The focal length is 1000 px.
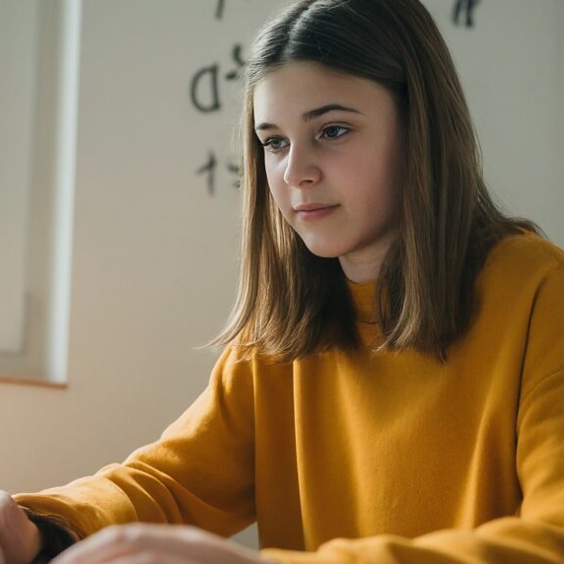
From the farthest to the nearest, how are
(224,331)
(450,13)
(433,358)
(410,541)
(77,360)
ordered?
(450,13) → (77,360) → (224,331) → (433,358) → (410,541)

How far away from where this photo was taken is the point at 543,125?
2.01 metres

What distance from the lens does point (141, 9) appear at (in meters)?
1.70

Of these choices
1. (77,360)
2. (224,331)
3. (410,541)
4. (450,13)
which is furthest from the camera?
(450,13)

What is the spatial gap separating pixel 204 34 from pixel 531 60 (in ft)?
2.25

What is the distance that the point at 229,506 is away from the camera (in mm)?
1273

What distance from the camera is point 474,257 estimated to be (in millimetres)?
1129

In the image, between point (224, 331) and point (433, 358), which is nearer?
point (433, 358)

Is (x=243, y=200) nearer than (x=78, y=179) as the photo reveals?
Yes

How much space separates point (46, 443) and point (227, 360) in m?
0.42

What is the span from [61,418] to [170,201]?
408mm

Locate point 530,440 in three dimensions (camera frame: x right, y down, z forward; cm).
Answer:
(23, 14, 91)

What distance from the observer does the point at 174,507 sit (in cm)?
117

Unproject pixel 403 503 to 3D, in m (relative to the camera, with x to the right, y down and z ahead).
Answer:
(0.13, 0.24, 1.08)

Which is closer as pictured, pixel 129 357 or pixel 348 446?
pixel 348 446

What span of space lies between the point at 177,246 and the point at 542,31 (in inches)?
34.9

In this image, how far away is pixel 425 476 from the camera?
3.50 ft

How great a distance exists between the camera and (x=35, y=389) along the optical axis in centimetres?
157

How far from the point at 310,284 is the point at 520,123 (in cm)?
91

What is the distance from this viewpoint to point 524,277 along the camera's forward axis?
104 centimetres

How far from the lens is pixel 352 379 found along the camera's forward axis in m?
1.18

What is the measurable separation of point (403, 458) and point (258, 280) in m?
0.35

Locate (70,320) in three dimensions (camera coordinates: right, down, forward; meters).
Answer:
(-0.34, 0.06, 1.61)
